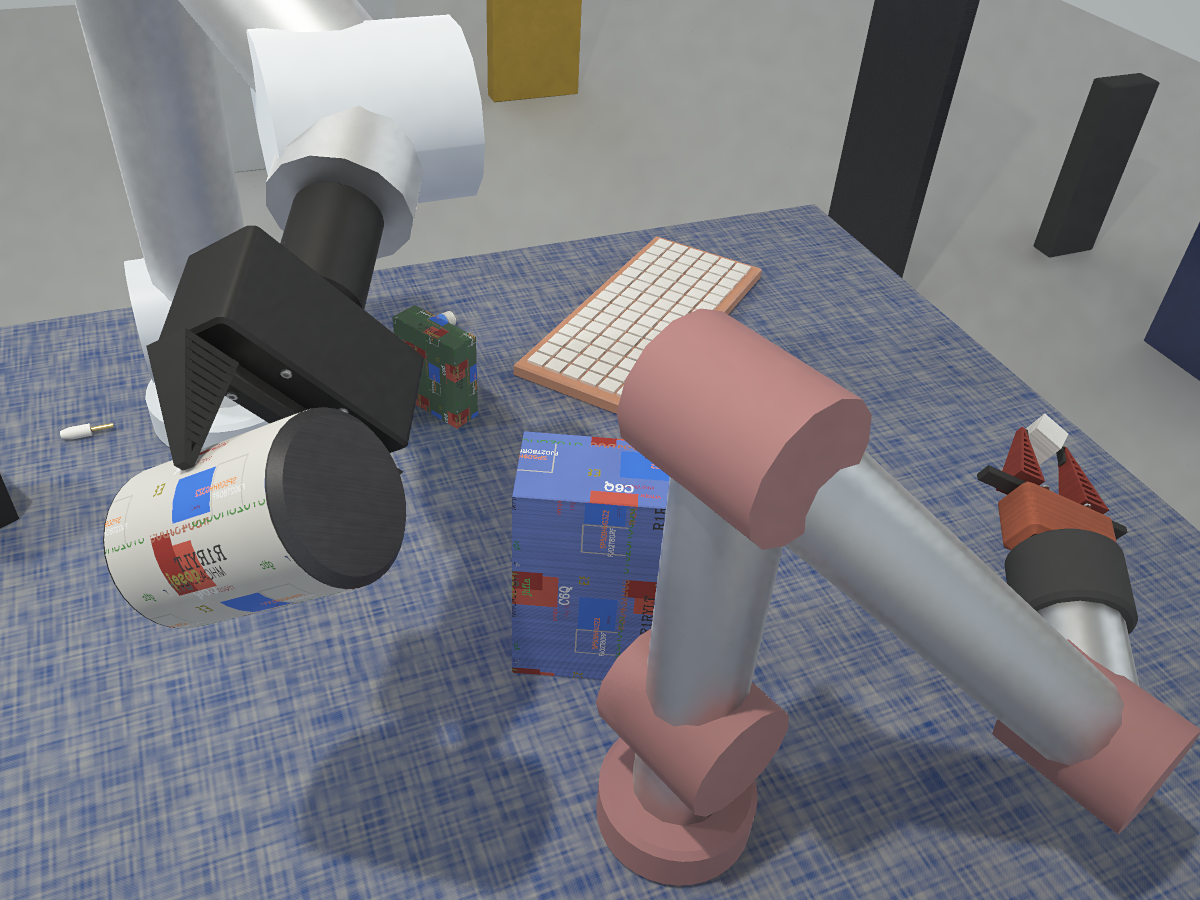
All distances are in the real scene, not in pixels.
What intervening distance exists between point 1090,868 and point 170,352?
0.590m

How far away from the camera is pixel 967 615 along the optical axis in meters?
0.477

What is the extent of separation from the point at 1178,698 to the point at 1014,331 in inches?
91.20

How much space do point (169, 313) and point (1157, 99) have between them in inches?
189.94

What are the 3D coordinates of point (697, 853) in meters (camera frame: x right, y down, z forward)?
(0.055, 0.227, 0.580)

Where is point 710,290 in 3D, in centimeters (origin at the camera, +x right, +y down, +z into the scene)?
(11.6, -16.8, 108.6)

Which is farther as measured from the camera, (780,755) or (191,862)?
(780,755)

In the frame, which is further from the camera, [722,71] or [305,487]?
[722,71]

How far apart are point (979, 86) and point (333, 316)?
14.610 feet

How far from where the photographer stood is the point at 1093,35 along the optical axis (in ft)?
16.169

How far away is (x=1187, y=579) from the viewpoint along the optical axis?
2.676 ft

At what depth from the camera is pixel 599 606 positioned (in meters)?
0.661

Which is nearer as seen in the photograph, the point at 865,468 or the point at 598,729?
the point at 865,468

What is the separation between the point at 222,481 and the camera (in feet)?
1.301

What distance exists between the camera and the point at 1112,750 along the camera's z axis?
53.9 centimetres

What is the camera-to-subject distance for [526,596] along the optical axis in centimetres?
65.8

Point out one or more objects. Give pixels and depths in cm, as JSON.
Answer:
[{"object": "box", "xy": [442, 365], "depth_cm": 87.5}, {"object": "keyboard", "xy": [632, 319], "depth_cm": 102.9}]

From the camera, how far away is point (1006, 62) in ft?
14.976
